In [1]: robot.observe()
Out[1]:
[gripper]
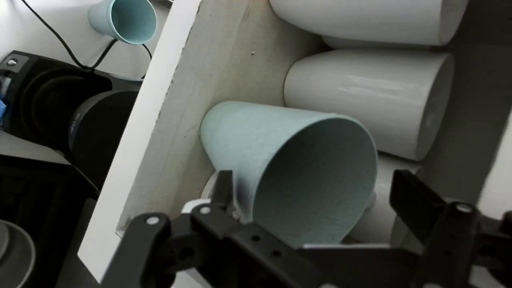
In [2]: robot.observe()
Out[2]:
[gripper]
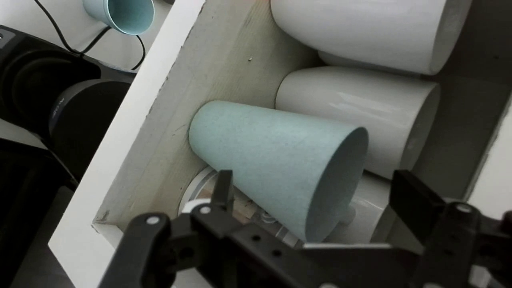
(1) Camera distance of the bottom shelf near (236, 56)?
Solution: 0.265 m.
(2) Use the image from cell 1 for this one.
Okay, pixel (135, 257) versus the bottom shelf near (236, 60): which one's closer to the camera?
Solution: Pixel (135, 257).
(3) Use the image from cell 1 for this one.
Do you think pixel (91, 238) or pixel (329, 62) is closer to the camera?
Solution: Pixel (91, 238).
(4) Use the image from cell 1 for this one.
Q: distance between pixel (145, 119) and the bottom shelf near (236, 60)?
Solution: 0.096 m.
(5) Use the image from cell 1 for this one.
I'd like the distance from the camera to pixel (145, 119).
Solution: 0.226 m.
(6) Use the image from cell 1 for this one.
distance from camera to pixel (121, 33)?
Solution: 0.590 m.
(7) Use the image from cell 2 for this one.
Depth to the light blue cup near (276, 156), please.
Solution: 0.193 m.
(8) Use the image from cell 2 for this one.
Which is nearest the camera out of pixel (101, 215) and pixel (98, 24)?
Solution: Pixel (101, 215).
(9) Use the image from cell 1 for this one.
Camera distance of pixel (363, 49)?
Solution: 0.287 m.
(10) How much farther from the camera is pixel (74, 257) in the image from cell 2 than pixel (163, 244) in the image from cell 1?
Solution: 0.108 m.
